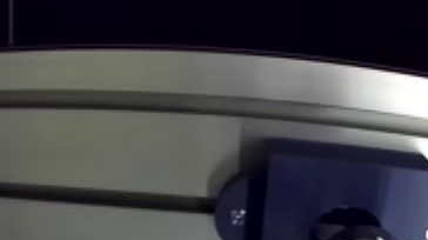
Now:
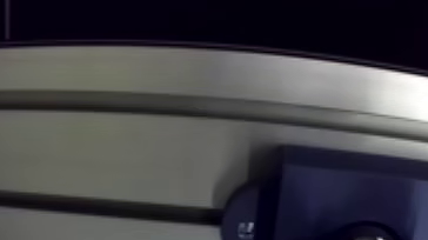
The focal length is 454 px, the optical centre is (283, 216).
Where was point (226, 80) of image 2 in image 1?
[218, 80]
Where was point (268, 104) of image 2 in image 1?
[257, 101]
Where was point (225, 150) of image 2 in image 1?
[218, 143]
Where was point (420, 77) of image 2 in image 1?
[396, 74]
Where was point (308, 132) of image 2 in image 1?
[294, 126]
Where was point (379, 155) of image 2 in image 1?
[360, 147]
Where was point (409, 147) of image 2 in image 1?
[388, 139]
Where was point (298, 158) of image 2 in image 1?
[284, 149]
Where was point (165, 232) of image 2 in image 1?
[164, 220]
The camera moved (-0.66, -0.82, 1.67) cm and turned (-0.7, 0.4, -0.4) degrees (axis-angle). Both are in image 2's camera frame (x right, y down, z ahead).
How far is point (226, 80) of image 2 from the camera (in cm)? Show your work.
Same point in image 1: (218, 80)
Lens distortion: too large to triangulate
Depth ≈ 17.3 cm
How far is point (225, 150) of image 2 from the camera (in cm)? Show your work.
Same point in image 1: (218, 143)
Lens distortion: small
With the camera's turn undone = (218, 143) rotated by (0.7, -0.4, 0.4) degrees = (215, 137)
Disparity in y = 137 − 150 = -13 px
Pixels from centre = 137 − 216 = -79 px
Depth = (focal length × move down − pixels from centre × move ahead) ÷ disparity = (454 × (-0.82) − (-79) × 1.67) ÷ (-13) = (-372.28 − (-131.93)) ÷ (-13) = -240.35 ÷ (-13) = 18.5 cm
